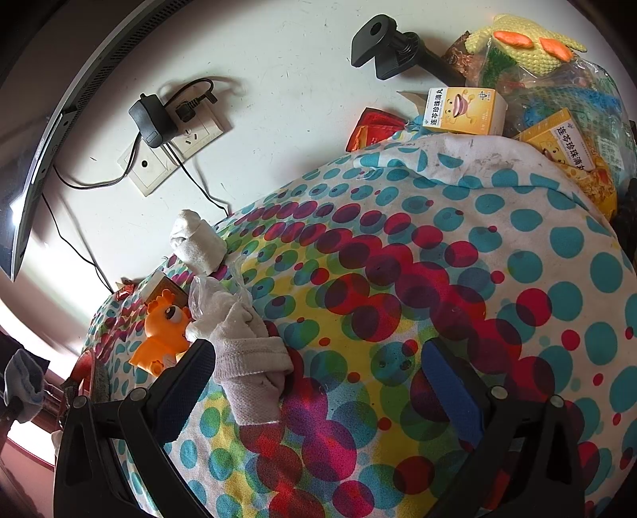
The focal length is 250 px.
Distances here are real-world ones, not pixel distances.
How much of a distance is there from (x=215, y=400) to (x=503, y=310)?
19.9cm

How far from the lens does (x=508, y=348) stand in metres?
0.091

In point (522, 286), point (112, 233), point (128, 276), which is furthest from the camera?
point (128, 276)

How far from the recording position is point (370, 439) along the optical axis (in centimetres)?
9.5

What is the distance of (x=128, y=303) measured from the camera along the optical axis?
0.390 m

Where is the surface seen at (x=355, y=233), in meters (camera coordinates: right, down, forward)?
(0.032, -0.031, 0.202)

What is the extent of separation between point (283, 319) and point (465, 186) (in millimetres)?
185

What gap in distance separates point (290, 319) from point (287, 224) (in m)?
0.129

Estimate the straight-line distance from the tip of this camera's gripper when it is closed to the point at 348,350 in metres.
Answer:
0.020

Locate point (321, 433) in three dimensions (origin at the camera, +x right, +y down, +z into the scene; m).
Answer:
(0.002, 0.086, 0.109)

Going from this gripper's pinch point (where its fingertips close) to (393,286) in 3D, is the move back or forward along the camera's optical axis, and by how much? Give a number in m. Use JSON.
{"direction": "forward", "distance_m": 0.022}

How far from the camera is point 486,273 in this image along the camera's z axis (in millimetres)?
123

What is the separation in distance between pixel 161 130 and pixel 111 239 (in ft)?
0.930

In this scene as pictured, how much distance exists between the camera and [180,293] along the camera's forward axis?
25.7 cm

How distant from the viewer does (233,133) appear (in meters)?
0.289

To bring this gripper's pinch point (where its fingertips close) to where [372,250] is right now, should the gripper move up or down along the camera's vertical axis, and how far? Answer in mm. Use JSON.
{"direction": "up", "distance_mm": 52}

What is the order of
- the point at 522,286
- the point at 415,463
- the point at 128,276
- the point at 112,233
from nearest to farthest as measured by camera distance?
1. the point at 415,463
2. the point at 522,286
3. the point at 112,233
4. the point at 128,276

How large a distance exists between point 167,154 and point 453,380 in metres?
0.400

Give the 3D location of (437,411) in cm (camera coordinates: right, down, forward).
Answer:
(5.6, 6.6, 9.1)

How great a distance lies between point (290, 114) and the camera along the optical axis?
28.2 centimetres

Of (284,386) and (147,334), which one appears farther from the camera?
(147,334)

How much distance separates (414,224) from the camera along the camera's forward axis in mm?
176

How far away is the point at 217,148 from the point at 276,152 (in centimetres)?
8.6

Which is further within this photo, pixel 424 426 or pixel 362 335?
pixel 362 335

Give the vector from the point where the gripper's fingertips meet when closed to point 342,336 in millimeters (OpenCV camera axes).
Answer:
(14, 3, 15)

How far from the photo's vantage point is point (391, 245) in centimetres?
17.4
